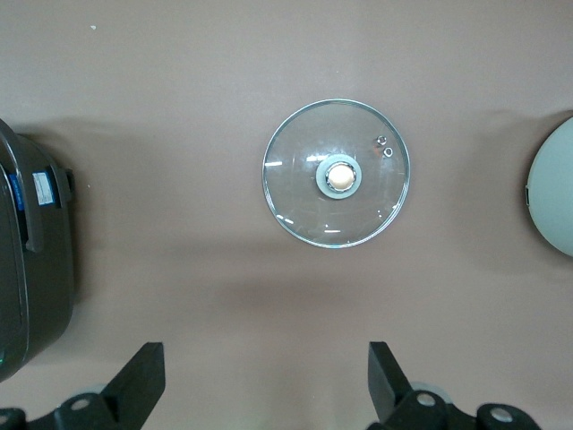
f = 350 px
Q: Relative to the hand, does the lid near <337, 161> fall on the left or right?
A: Right
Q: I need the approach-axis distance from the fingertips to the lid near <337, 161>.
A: 36.4cm
